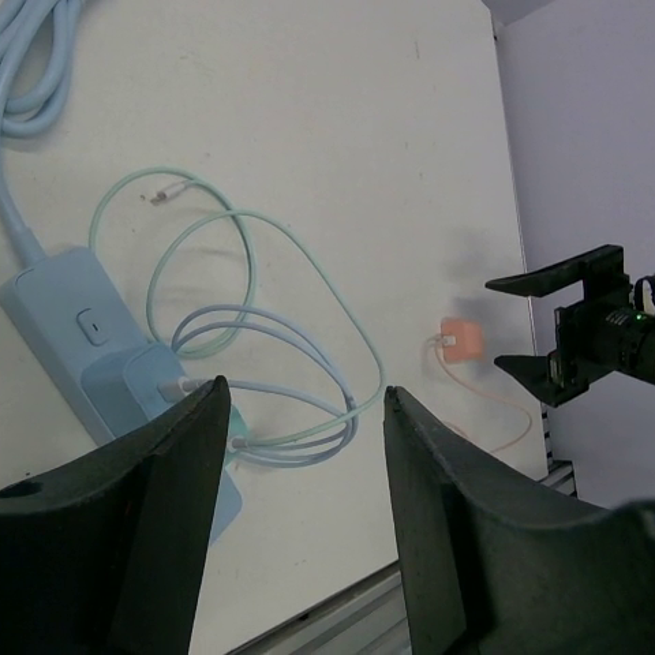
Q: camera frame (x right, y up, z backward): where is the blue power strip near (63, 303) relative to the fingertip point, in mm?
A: (-119, 31, -102)
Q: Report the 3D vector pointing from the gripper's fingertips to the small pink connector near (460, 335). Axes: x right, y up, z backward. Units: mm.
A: (146, 14, -409)
